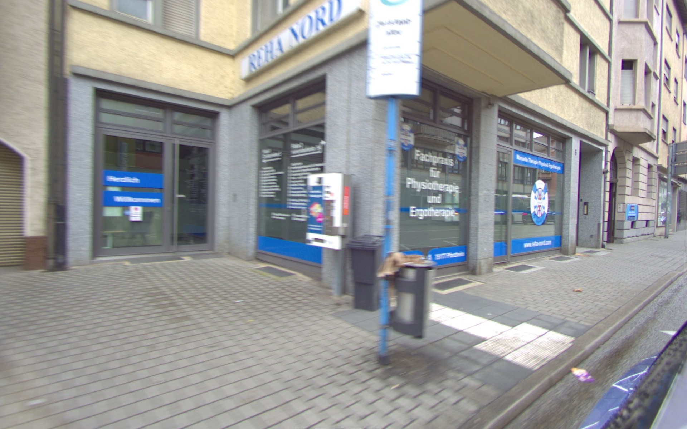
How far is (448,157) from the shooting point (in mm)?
6513

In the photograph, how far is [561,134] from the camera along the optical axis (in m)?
10.3

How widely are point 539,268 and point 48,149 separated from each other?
1024cm

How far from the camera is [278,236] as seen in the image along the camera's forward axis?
24.1 ft

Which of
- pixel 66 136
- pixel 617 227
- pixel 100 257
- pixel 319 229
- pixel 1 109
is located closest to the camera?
pixel 319 229

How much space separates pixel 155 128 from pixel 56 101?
1.77 metres

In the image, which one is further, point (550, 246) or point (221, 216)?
point (550, 246)

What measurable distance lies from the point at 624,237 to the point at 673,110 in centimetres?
1318

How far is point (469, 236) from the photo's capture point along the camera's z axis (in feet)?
23.2

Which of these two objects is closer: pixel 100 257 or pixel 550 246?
pixel 100 257

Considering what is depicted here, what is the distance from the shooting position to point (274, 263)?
752cm

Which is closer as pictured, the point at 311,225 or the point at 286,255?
the point at 311,225

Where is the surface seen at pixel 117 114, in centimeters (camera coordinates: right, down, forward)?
(-466, -193, 746)

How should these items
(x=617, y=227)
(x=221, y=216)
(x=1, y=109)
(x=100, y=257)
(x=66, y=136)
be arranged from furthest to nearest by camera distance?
1. (x=617, y=227)
2. (x=221, y=216)
3. (x=100, y=257)
4. (x=66, y=136)
5. (x=1, y=109)

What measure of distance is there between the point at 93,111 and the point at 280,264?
4.78 metres

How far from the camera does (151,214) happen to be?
26.2 feet

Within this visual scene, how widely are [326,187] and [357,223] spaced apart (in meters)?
0.73

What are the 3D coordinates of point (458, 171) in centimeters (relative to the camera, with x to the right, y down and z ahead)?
(246, -78, 734)

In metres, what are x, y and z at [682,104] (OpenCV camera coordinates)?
(23.62, -7.01, 24.39)

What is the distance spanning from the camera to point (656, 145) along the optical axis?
60.3ft

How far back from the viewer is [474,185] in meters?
7.06

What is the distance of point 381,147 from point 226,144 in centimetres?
507

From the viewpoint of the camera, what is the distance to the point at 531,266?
8.14 metres
